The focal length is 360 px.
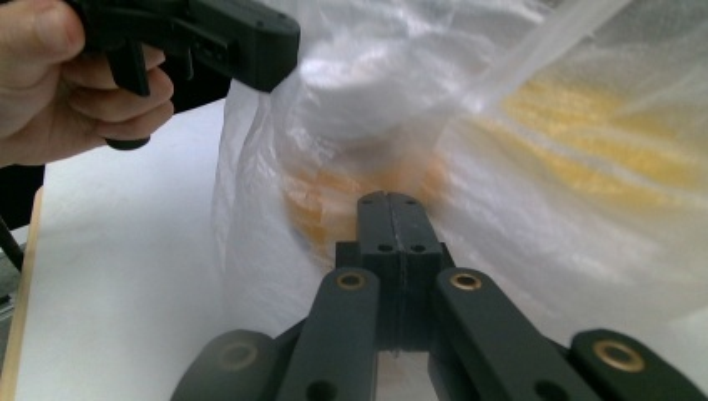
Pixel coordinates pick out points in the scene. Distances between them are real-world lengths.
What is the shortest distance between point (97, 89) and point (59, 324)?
174mm

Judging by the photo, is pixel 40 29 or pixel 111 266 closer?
pixel 40 29

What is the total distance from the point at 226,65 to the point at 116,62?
2.26 inches

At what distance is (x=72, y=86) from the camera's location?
0.583 feet

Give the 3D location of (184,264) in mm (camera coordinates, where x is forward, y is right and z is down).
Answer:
(272, -127, 49)

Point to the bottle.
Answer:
(334, 196)

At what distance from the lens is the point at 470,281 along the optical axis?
0.07 metres

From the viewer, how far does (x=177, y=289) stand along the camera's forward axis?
256mm

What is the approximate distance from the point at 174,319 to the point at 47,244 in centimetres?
16.5

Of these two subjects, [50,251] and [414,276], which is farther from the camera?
[50,251]

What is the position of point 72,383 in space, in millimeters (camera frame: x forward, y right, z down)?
(215, -168, 110)

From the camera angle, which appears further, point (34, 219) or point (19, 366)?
point (34, 219)

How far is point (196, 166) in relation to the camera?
0.36 meters

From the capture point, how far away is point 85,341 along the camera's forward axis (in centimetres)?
23.5

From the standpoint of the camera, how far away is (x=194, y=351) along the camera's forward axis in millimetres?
220

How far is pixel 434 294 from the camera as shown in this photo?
70 millimetres

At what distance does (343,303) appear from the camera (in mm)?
64
